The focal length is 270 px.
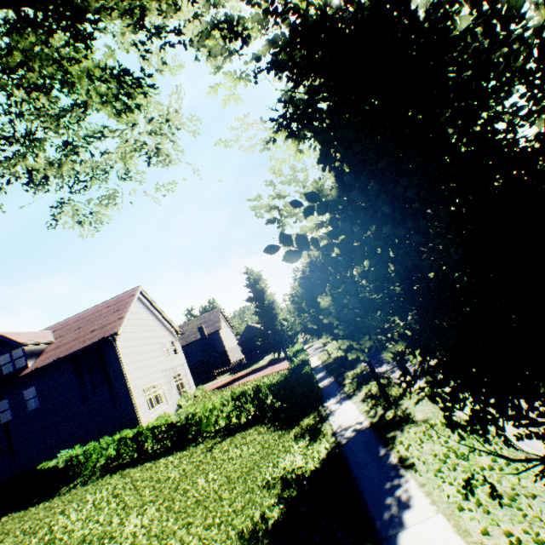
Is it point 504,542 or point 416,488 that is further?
point 416,488

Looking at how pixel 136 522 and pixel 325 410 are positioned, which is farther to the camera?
pixel 325 410

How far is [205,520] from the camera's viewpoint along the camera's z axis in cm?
688

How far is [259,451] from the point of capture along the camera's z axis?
9.78 metres

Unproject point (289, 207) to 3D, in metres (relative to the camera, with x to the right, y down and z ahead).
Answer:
(0.19, -0.74, 3.11)

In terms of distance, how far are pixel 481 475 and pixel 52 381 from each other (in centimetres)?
2367

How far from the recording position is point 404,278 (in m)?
2.75

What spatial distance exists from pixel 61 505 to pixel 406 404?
1391 cm

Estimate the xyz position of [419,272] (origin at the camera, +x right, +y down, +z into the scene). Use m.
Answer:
(1.31, 0.00, 2.44)

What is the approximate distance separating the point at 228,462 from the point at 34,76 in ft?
37.2

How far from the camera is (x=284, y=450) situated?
9250mm

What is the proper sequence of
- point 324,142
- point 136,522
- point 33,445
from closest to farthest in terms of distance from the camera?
point 324,142, point 136,522, point 33,445

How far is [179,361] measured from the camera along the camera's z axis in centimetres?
2680

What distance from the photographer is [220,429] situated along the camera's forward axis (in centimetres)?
1402

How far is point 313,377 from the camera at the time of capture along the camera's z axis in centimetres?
1302

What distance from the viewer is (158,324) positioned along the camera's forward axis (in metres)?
26.1

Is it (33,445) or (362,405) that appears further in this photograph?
(33,445)

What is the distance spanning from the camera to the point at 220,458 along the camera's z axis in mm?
10320

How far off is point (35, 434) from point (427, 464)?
77.5 ft

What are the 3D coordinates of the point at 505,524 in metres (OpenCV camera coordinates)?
(3.34, 3.61, 3.91)

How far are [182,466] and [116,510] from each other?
245 cm

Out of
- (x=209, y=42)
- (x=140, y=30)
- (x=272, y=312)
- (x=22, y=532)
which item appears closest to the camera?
(x=209, y=42)

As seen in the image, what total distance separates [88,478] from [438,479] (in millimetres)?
15797
